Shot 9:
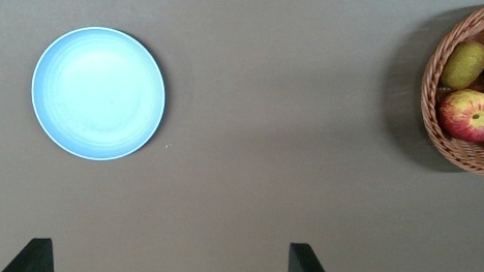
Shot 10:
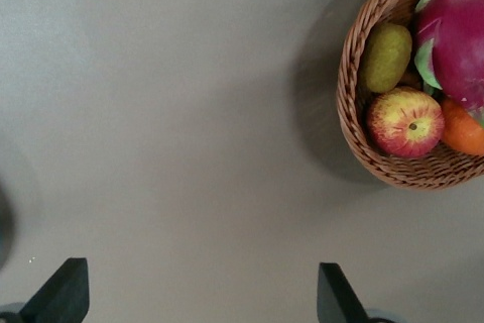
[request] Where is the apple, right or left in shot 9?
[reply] Right.
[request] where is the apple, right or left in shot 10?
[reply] Right.
